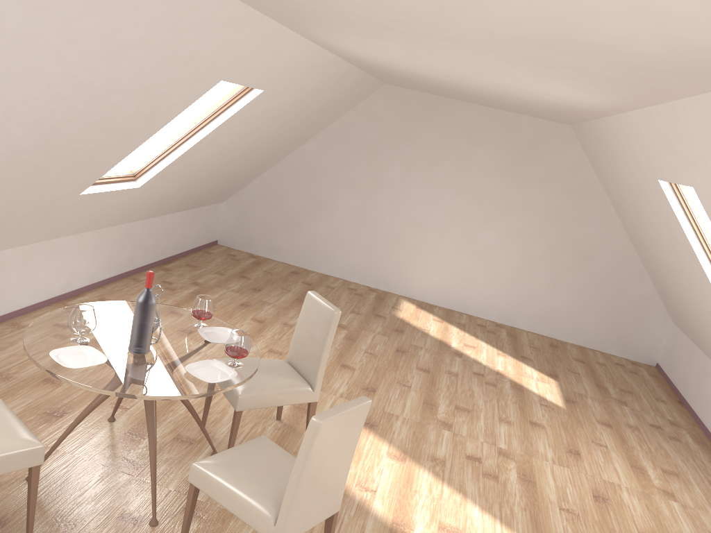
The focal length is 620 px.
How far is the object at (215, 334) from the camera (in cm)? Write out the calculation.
Endpoints: (198, 329), (232, 330)
True size ≈ 19.9 cm
Size in pixels = √((232 − 198)² + (330 − 329)²) = 34 px
Distance from the camera = focal length × true size / size in pixels = 620 × 19.9 / 34 = 362.9 cm
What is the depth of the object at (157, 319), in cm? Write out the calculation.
Endpoints: (157, 284), (156, 343)
True size ≈ 31.1 cm
Size in pixels = √((157 − 156)² + (343 − 284)²) = 59 px
Distance from the camera = focal length × true size / size in pixels = 620 × 31.1 / 59 = 326.8 cm
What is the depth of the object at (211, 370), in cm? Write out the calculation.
Endpoints: (188, 372), (235, 370)
True size ≈ 23.6 cm
Size in pixels = √((235 − 188)² + (372 − 370)²) = 47 px
Distance from the camera = focal length × true size / size in pixels = 620 × 23.6 / 47 = 311.3 cm
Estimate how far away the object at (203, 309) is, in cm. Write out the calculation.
Endpoints: (202, 294), (202, 326)
True size ≈ 19.3 cm
Size in pixels = 326 − 294 = 32 px
Distance from the camera = focal length × true size / size in pixels = 620 × 19.3 / 32 = 373.9 cm
